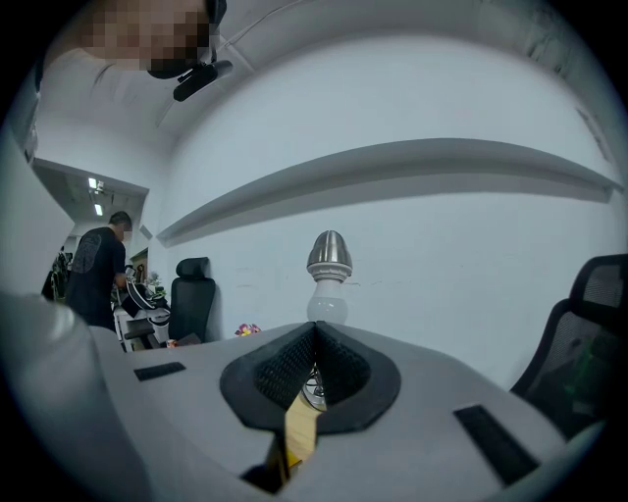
need distance the spot at pixel (213, 336) to the spot at pixel (253, 221)
In millimetres, please.

about 1002 millimeters

The spot at pixel (430, 315) is how far from the camera, in millimetres?

about 476 millimeters

Which has the larger distance to the camera, the spot at pixel (353, 148) or the spot at pixel (393, 224)?

the spot at pixel (393, 224)

is the camera less than 300 millimeters away from the spot at pixel (426, 296)
(yes/no)

no

The spot at pixel (253, 221): less than 2000 millimeters from camera? (yes/no)

yes

